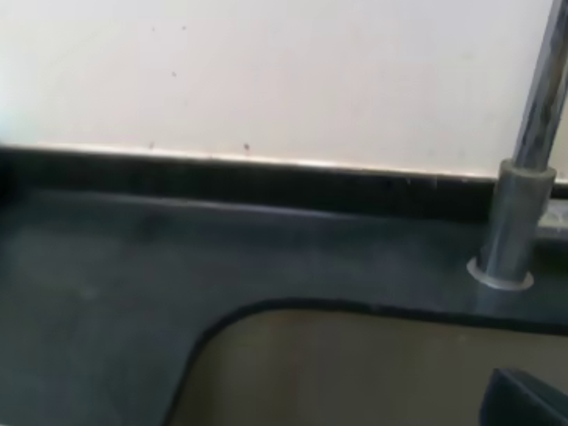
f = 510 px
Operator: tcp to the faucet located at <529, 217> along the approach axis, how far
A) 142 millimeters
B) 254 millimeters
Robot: B) 254 millimeters
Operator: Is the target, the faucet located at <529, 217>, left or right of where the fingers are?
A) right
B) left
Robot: A) right
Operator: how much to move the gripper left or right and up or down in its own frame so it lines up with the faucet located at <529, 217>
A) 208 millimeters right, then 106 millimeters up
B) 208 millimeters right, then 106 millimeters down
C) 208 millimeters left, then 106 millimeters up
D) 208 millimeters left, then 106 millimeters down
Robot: B) 208 millimeters right, then 106 millimeters down
